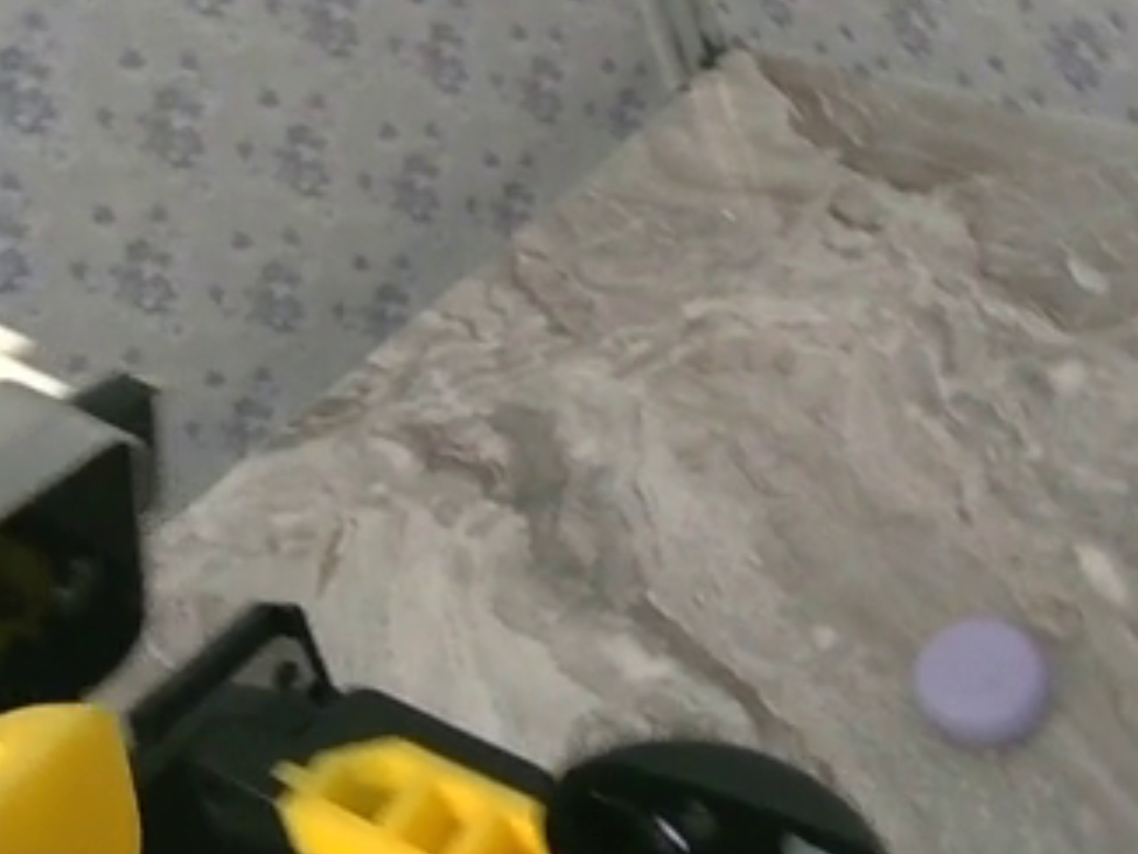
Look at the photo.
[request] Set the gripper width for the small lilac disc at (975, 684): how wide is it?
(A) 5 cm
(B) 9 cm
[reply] (A)
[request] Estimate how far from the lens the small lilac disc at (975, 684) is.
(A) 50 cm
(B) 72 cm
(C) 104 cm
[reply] (A)
